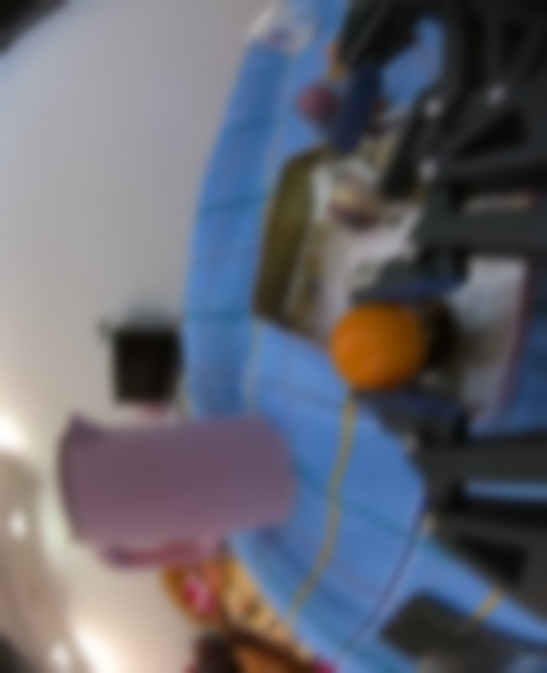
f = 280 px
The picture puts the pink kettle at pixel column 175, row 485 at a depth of 0.20 m.
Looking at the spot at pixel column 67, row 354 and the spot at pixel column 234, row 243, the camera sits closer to the spot at pixel column 234, row 243.
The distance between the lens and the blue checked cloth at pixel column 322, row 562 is 0.19 m.
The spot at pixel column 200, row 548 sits 0.24 m from the camera.
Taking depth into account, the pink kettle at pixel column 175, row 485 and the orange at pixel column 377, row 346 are 0.20 m apart.
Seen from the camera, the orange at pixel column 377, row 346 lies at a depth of 0.09 m.
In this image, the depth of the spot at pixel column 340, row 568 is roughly 0.17 m.
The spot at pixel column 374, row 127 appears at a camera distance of 0.11 m.
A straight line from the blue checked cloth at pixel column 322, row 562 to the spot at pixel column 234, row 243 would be 0.38 m long.
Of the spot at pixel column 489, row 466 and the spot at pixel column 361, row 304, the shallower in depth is the spot at pixel column 489, row 466.
